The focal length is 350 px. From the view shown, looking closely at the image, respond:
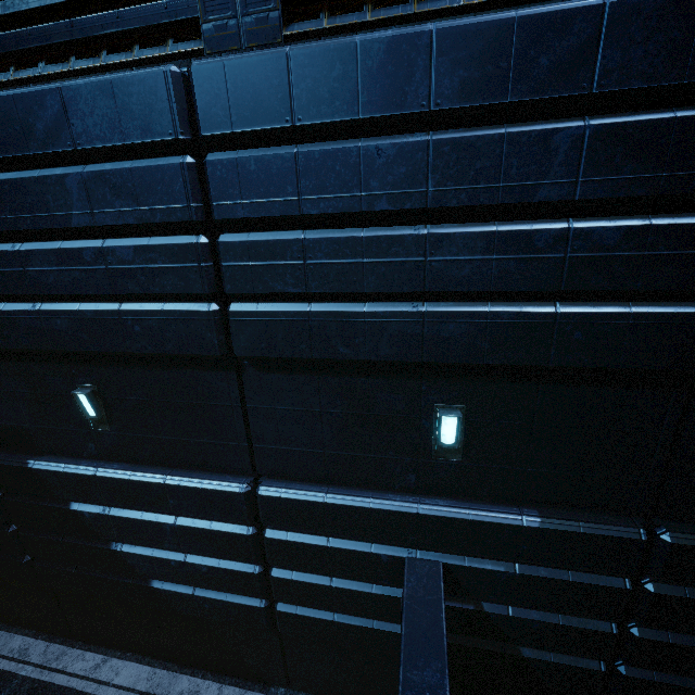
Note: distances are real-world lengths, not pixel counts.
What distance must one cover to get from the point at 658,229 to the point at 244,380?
5444 mm

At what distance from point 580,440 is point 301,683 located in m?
8.21

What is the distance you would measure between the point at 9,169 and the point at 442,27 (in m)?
6.10

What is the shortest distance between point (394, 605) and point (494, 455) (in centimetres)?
344

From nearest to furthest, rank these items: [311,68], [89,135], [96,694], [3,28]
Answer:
1. [311,68]
2. [89,135]
3. [3,28]
4. [96,694]

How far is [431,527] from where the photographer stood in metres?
5.41

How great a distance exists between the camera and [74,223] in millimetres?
4887

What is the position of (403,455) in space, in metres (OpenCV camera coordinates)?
(0.86, 1.66, 5.33)

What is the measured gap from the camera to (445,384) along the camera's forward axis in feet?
15.8

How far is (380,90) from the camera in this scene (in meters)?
3.65

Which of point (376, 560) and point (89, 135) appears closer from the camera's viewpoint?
point (89, 135)

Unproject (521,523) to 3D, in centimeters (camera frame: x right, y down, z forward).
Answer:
(255, 258, 507)

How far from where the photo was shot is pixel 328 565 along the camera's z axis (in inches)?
241

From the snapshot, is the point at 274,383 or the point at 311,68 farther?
the point at 274,383

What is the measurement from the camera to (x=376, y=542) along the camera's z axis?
232 inches

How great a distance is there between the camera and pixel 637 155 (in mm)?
3412

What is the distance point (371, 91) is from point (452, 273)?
6.94 ft

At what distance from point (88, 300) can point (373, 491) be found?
5.52m

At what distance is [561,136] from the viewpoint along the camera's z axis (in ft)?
11.4

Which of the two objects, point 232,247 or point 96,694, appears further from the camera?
point 96,694

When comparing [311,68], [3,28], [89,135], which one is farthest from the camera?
[3,28]

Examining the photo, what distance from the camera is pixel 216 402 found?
5699 millimetres

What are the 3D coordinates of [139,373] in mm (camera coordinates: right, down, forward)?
(-3481, 427, 5816)
